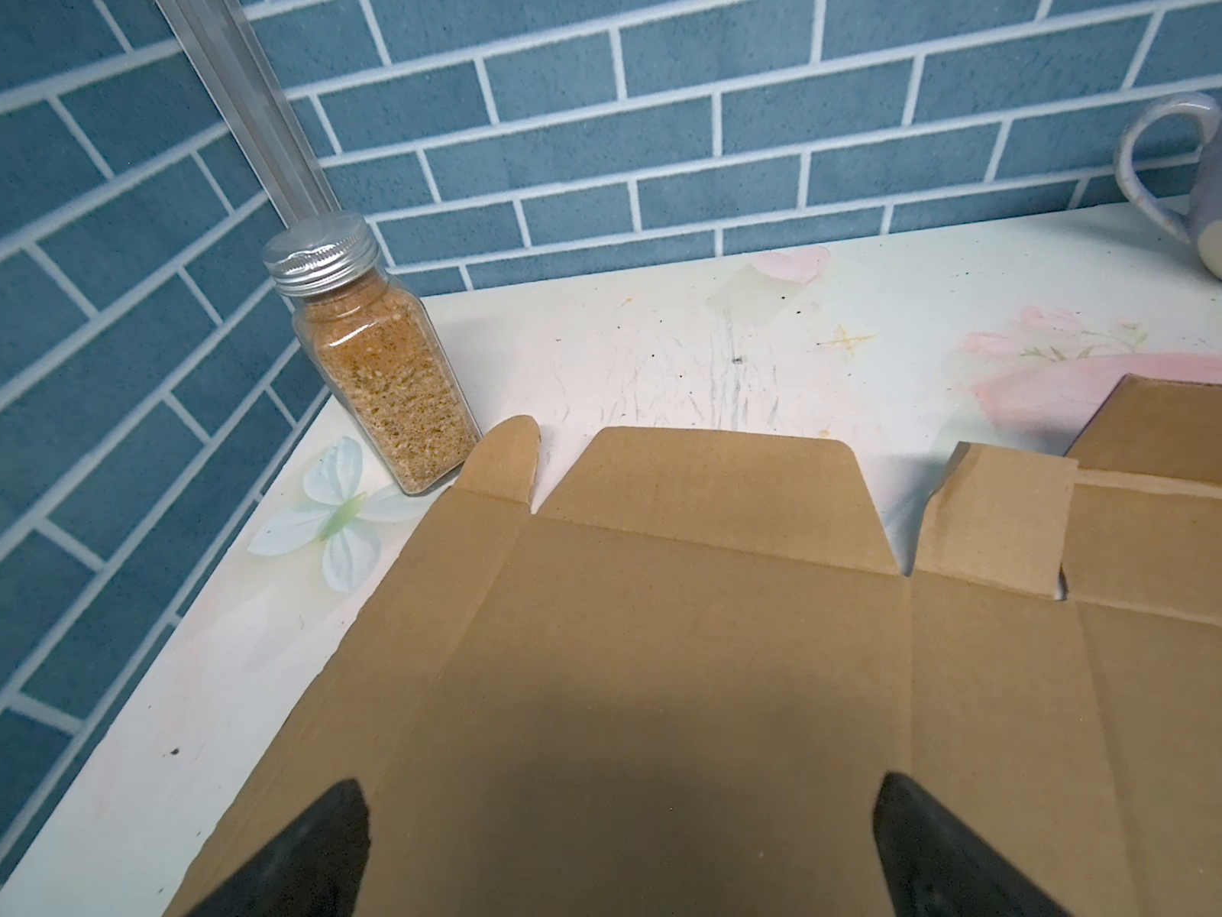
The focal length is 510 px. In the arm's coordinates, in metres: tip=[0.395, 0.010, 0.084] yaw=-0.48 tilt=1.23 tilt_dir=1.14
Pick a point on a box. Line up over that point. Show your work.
Box: at (628, 689)
Going straight down, the gripper lands at: (650, 883)
Gap right in the picture ≈ -0.004 m
Gap up in the picture ≈ 0.055 m
Picture right, in the arm's axes = (cos(yaw), sin(yaw)) = (cos(-0.48), sin(-0.48)) = (0.887, -0.462)
Picture up, in the arm's axes = (-sin(yaw), cos(yaw)) = (0.462, 0.887)
Move = gap right × picture right + gap up × picture up = -0.004 × (0.887, -0.462) + 0.055 × (0.462, 0.887) = (0.022, 0.051) m
Goal = tip + move = (0.395, 0.010) + (0.022, 0.051) = (0.417, 0.061) m
Length of the move = √(0.022² + 0.051²) = 0.056 m
Lined up already (within 0.02 m)? 0.056 ≥ 0.02, so no
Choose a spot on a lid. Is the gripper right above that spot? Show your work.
Lid: at (322, 253)
Going straight down, the gripper lands at: (650, 883)
Gap right in the picture ≈ -0.105 m
Gap up in the picture ≈ 0.176 m
Picture right, in the arm's axes = (cos(yaw), sin(yaw)) = (cos(-0.48), sin(-0.48)) = (0.887, -0.462)
Picture up, in the arm's axes = (-sin(yaw), cos(yaw)) = (0.462, 0.887)
Move = gap right × picture right + gap up × picture up = -0.105 × (0.887, -0.462) + 0.176 × (0.462, 0.887) = (-0.012, 0.205) m
Goal = tip + move = (0.395, 0.010) + (-0.012, 0.205) = (0.383, 0.215) m
Length of the move = √((-0.012)² + 0.205²) = 0.205 m
Lined up (within 0.02 m)? 0.205 ≥ 0.02, so no
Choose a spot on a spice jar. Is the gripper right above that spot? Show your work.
Spice jar: at (363, 326)
Going straight down, the gripper lands at: (650, 883)
Gap right in the picture ≈ -0.102 m
Gap up in the picture ≈ 0.172 m
Picture right, in the arm's axes = (cos(yaw), sin(yaw)) = (cos(-0.48), sin(-0.48)) = (0.887, -0.462)
Picture up, in the arm's axes = (-sin(yaw), cos(yaw)) = (0.462, 0.887)
Move = gap right × picture right + gap up × picture up = -0.102 × (0.887, -0.462) + 0.172 × (0.462, 0.887) = (-0.011, 0.200) m
Goal = tip + move = (0.395, 0.010) + (-0.011, 0.200) = (0.384, 0.210) m
Length of the move = √((-0.011)² + 0.200²) = 0.200 m
Lined up (within 0.02 m)? 0.200 ≥ 0.02, so no
